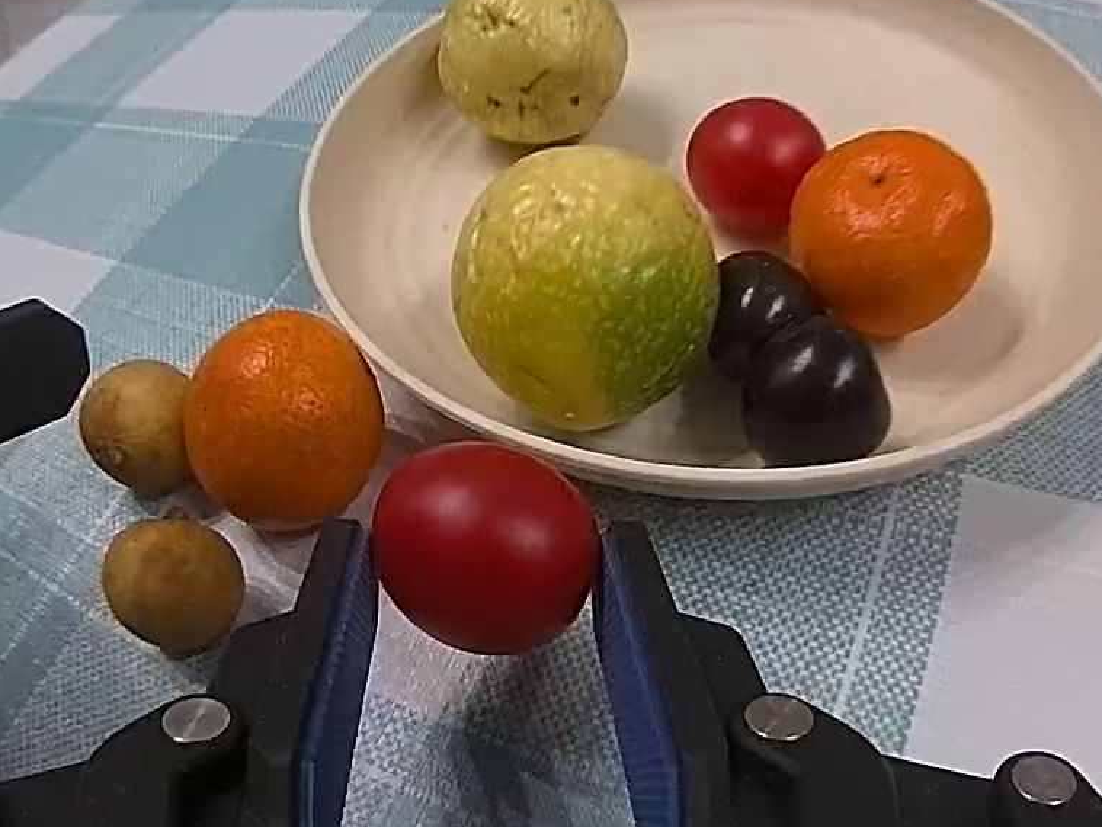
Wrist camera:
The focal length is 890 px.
- How far does the plate near [862, 41] lie from the point of view of this shot (millimetres)? No need to be exact.
- 235mm.
- what is distance of the orange near [887, 231] to the camera
(Unit: millimetres) No need to be exact.
- 147mm.
- To pick up the red tomato near [483, 539], how wide is it across (millimetres)? No need to be exact.
- 30mm.
- Which one is closer to the lens, the red tomato near [483, 539] or the small brown fruit near [128, 422], in this image?
- The red tomato.
